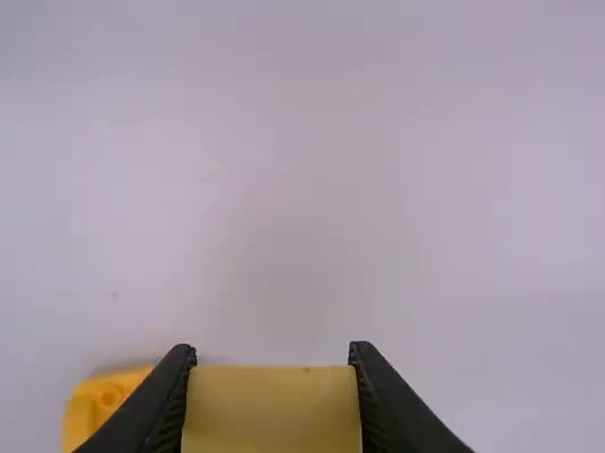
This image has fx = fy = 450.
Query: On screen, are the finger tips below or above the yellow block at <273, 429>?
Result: above
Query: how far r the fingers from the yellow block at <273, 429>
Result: 19 mm
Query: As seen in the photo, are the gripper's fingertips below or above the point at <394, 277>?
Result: below
